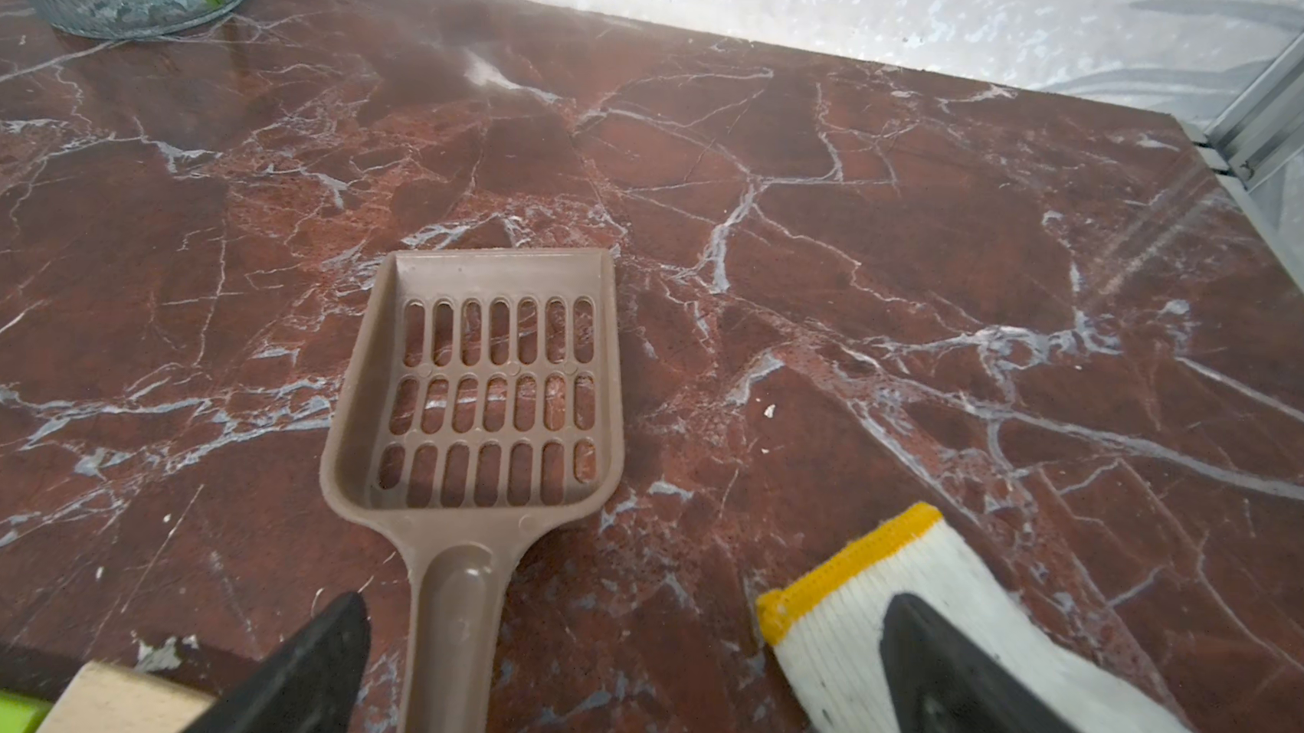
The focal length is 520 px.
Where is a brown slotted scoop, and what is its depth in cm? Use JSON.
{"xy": [474, 448], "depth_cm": 17.7}
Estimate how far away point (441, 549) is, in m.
0.14
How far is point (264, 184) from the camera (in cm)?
25.2
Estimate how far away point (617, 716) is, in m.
0.14
